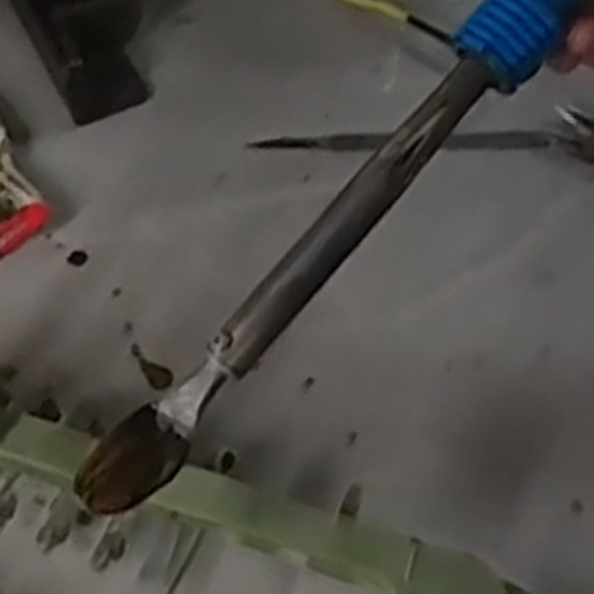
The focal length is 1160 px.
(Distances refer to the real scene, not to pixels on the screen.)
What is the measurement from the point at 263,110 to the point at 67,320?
0.14 meters

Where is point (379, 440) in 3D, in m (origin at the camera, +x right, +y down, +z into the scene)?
(0.033, 0.058, 0.468)

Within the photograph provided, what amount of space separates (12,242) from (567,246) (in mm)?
247

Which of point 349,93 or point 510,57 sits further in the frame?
point 349,93

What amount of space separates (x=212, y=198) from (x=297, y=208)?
0.128 ft

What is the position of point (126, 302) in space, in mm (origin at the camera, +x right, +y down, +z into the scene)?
(-74, 2, 504)

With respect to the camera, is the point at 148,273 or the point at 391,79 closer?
the point at 148,273

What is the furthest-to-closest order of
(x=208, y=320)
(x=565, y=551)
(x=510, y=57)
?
(x=208, y=320) > (x=565, y=551) > (x=510, y=57)

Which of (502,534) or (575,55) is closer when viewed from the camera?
(575,55)

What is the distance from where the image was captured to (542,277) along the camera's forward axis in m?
0.50

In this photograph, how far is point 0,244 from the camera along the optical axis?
0.52 meters

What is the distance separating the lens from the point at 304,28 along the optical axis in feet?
1.91

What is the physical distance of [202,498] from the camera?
1.240 feet

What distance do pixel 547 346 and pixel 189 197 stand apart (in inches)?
6.91

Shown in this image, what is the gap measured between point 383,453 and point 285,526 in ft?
0.32

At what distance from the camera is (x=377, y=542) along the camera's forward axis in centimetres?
37.6

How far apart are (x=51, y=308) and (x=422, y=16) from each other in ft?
0.81

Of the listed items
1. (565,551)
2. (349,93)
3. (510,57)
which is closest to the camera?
(510,57)

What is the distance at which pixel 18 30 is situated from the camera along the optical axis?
595 millimetres

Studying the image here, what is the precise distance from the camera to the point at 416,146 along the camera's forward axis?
1.149ft

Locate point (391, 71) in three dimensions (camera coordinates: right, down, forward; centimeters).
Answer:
(4.8, -11.5, 58.4)

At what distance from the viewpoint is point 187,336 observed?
49.4cm

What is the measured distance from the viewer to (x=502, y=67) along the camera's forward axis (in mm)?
345
